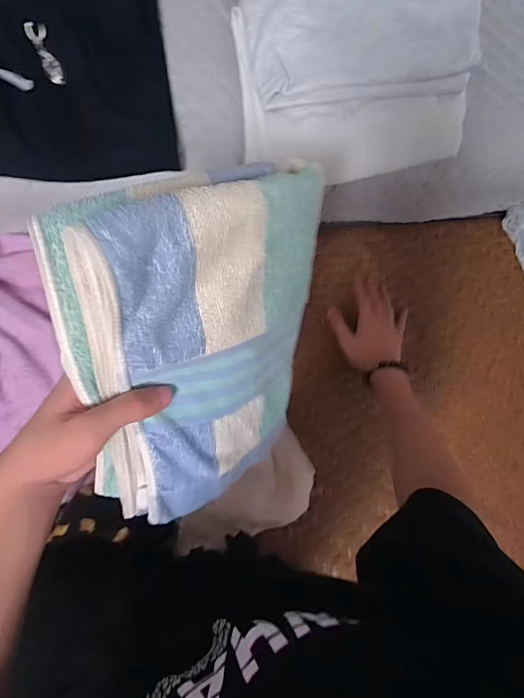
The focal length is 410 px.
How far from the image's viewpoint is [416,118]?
44.8 centimetres

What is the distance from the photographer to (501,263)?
26.86 inches

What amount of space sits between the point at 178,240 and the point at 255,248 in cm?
5.4

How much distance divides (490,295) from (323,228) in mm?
309

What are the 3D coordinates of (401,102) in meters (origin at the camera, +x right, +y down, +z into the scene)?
(0.155, -0.275, 0.438)

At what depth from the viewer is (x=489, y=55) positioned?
0.499 m

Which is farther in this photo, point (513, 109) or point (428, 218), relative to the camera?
point (428, 218)

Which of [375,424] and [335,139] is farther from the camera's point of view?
[375,424]

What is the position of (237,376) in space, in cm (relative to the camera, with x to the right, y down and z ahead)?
(-1.8, 2.0, 29.6)

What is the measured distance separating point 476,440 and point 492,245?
332 millimetres

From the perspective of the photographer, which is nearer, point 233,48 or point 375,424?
point 233,48

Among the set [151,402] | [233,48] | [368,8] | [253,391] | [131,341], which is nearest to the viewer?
[131,341]

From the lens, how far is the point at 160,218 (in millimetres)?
207

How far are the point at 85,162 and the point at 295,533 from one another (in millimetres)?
571

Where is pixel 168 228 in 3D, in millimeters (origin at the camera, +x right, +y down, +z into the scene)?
(-49, -64, 212)

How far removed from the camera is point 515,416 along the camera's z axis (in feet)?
2.259

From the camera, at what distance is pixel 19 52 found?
40.8 centimetres

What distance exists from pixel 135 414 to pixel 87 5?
43.4 centimetres

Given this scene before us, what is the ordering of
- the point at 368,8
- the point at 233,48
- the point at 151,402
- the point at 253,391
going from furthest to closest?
the point at 233,48 → the point at 368,8 → the point at 253,391 → the point at 151,402

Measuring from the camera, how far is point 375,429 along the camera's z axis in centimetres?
64.4

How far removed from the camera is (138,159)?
44.3 centimetres

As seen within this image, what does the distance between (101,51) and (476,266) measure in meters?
0.616

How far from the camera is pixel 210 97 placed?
0.460 meters
